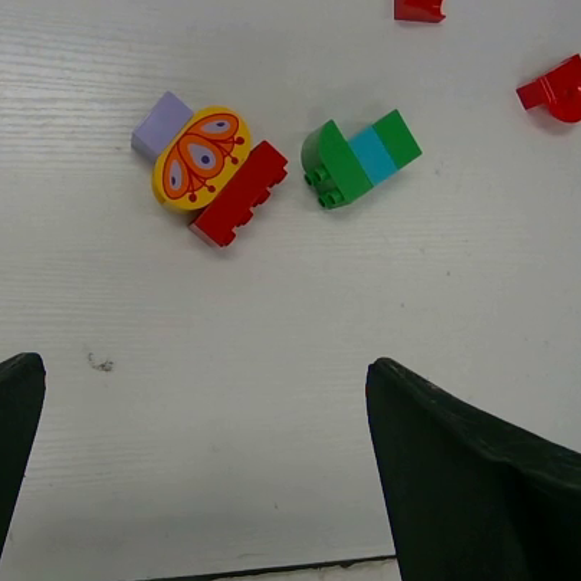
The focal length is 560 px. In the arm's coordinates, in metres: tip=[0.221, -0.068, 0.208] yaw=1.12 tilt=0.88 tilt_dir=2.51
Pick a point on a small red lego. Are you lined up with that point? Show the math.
Small red lego: at (564, 89)
Where the gripper would land if it went straight down: (144, 324)
Error right in the picture ≈ 0.272 m
Error up in the picture ≈ 0.155 m
Picture right, in the arm's axes = (cos(yaw), sin(yaw)) = (cos(1.12), sin(1.12)) = (0.436, 0.900)
Picture up, in the arm's axes = (-sin(yaw), cos(yaw)) = (-0.900, 0.436)
Move = error right × picture right + error up × picture up = 0.272 × (0.436, 0.900) + 0.155 × (-0.900, 0.436) = (-0.021, 0.312) m
Goal = tip + move = (0.221, -0.068) + (-0.021, 0.312) = (0.200, 0.244) m
Distance to move = √((-0.021)² + 0.312²) = 0.313 m
Lined up (within 0.02 m)? 0.313 ≥ 0.02, so no
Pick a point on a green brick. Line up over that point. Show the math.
Green brick: at (391, 128)
Where the gripper would land if it went straight down: (144, 324)
Error right in the picture ≈ 0.141 m
Error up in the picture ≈ 0.116 m
Picture right, in the arm's axes = (cos(yaw), sin(yaw)) = (cos(1.12), sin(1.12)) = (0.436, 0.900)
Picture up, in the arm's axes = (-sin(yaw), cos(yaw)) = (-0.900, 0.436)
Move = error right × picture right + error up × picture up = 0.141 × (0.436, 0.900) + 0.116 × (-0.900, 0.436) = (-0.043, 0.177) m
Goal = tip + move = (0.221, -0.068) + (-0.043, 0.177) = (0.178, 0.109) m
Distance to move = √((-0.043)² + 0.177²) = 0.182 m
Lined up before moving (within 0.02 m)? 0.182 ≥ 0.02, so no
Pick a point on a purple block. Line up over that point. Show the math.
Purple block: at (171, 114)
Where the gripper would land if it went straight down: (144, 324)
Error right in the picture ≈ 0.011 m
Error up in the picture ≈ 0.117 m
Picture right, in the arm's axes = (cos(yaw), sin(yaw)) = (cos(1.12), sin(1.12)) = (0.436, 0.900)
Picture up, in the arm's axes = (-sin(yaw), cos(yaw)) = (-0.900, 0.436)
Move = error right × picture right + error up × picture up = 0.011 × (0.436, 0.900) + 0.117 × (-0.900, 0.436) = (-0.101, 0.061) m
Goal = tip + move = (0.221, -0.068) + (-0.101, 0.061) = (0.120, -0.007) m
Distance to move = √((-0.101)² + 0.061²) = 0.118 m
Lined up before moving (within 0.02 m)? 0.118 ≥ 0.02, so no
